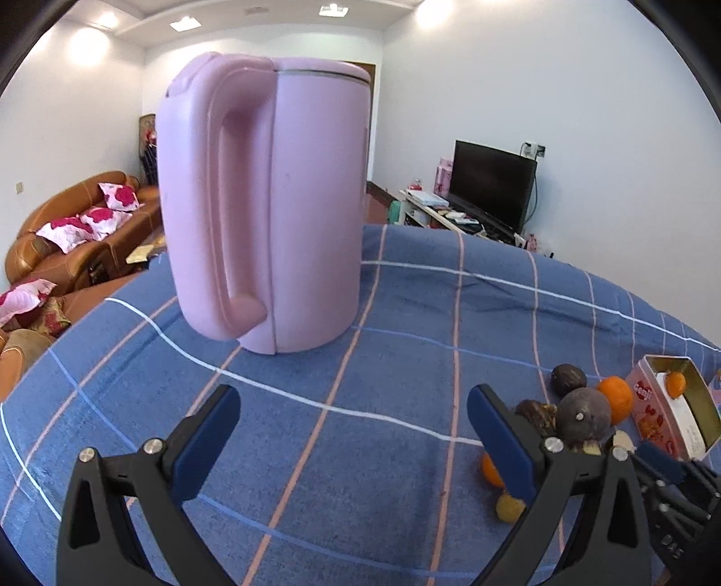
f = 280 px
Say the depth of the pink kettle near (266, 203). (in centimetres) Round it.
15 cm
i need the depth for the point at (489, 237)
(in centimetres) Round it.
137 cm
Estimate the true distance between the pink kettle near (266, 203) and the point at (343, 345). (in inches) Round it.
5 in
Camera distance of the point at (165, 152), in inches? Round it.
3 in
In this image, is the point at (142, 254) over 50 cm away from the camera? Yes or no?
yes
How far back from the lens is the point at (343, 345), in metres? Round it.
0.23 m
